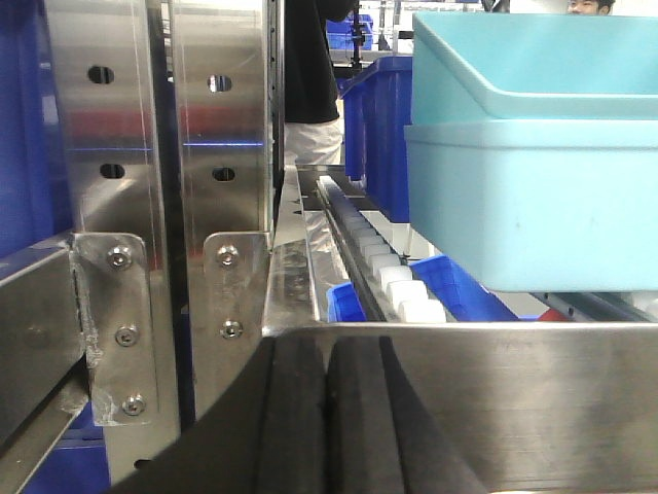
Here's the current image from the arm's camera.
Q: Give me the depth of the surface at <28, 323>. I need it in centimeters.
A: 26.0 centimeters
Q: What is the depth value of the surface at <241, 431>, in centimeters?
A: 7.7 centimeters
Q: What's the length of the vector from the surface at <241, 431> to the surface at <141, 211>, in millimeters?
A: 227 millimeters
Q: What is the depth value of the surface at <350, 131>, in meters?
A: 0.767 meters
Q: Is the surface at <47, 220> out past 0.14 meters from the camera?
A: yep
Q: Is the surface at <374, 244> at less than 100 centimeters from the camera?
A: yep
